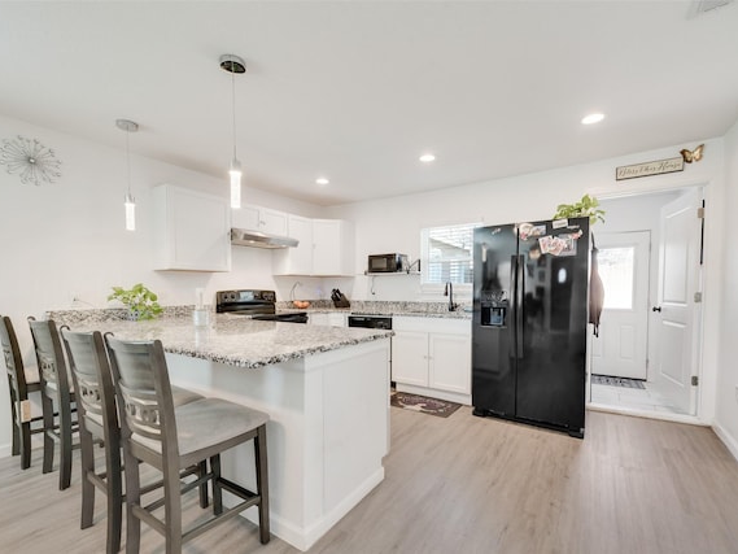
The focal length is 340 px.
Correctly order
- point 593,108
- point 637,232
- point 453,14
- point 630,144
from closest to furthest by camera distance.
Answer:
point 453,14, point 593,108, point 630,144, point 637,232

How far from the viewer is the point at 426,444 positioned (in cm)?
257

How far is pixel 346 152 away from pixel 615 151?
2.42m

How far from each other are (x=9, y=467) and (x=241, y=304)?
6.97 feet

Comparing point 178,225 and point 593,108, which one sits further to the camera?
point 178,225

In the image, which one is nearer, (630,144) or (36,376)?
(36,376)

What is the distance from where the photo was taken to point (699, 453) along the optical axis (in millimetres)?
2315

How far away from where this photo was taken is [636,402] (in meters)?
3.36

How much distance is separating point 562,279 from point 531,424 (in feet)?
4.25

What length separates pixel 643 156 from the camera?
2.95 metres

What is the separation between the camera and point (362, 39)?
1.66 meters

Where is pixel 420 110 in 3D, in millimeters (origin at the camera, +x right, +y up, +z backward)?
(367, 1154, -2323)

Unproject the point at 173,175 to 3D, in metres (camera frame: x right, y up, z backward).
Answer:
(-1.97, 1.02, -3.48)

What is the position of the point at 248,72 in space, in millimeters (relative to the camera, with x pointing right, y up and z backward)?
(-676, 1157, -1930)

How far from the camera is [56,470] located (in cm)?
230

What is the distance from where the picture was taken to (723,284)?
2.62m

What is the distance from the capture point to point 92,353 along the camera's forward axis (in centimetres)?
148

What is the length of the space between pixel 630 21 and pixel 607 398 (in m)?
3.48

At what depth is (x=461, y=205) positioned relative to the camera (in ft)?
13.3

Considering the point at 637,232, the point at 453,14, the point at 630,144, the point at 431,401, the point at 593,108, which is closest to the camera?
the point at 453,14

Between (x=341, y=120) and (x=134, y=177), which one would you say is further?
(x=134, y=177)

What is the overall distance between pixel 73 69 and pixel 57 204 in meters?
1.28

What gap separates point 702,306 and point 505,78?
2633mm
